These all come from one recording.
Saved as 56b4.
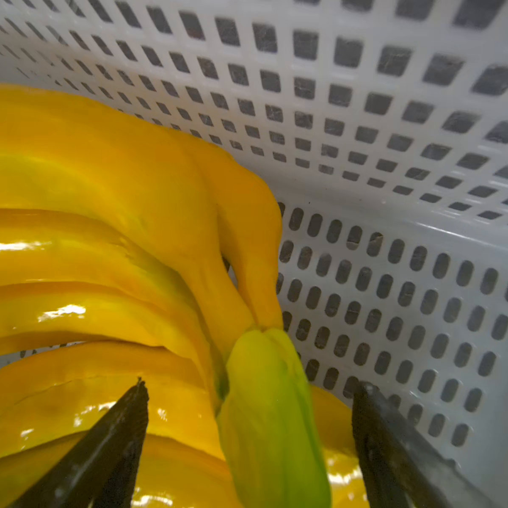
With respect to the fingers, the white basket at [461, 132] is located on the right.
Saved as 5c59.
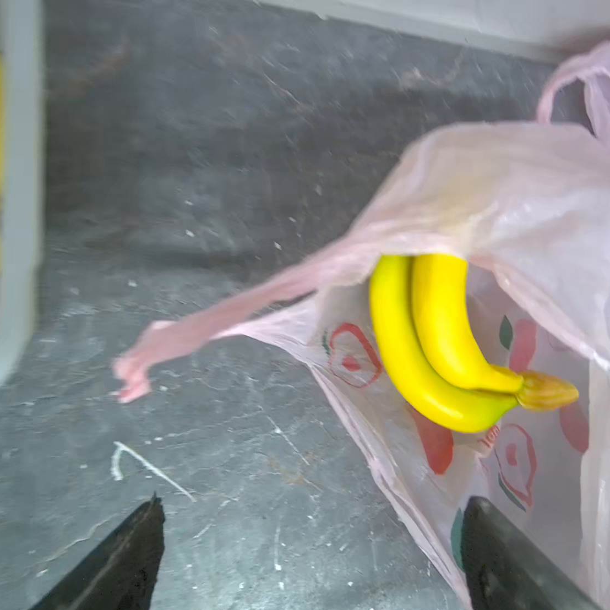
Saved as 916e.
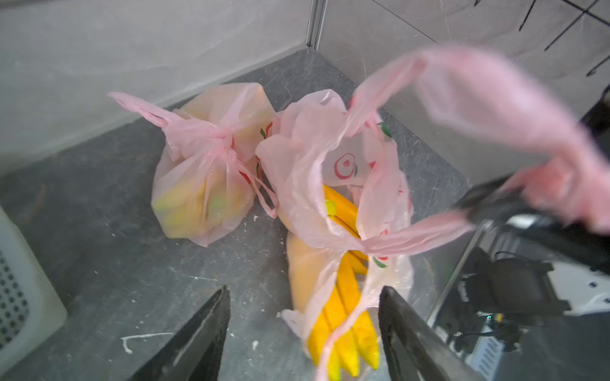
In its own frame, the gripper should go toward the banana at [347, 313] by 6 centimeters right and 18 centimeters down.
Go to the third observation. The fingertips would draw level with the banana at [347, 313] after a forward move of 11 centimeters.
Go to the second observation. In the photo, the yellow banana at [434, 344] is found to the right of the gripper.
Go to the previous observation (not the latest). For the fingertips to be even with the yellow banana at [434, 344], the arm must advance 15 centimeters.
